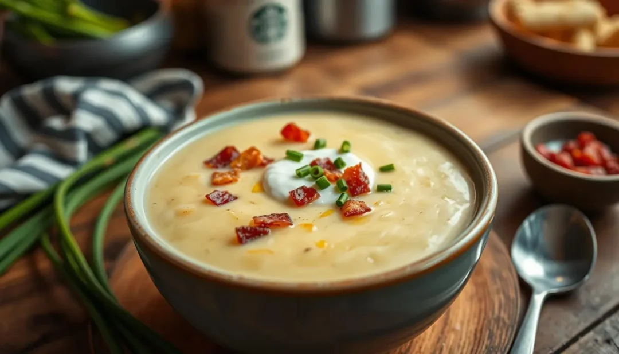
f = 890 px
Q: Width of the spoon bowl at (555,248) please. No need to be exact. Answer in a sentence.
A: For the spoon bowl at (555,248), the width is 0.04 m.
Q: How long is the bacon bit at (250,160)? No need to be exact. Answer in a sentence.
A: Along its longest axis, the bacon bit at (250,160) measures 0.02 m.
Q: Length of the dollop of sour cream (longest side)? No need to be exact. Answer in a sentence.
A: At its longest, the dollop of sour cream measures roughly 0.05 m.
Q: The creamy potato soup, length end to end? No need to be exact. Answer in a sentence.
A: A ruler laid along the creamy potato soup would read about 0.15 m.
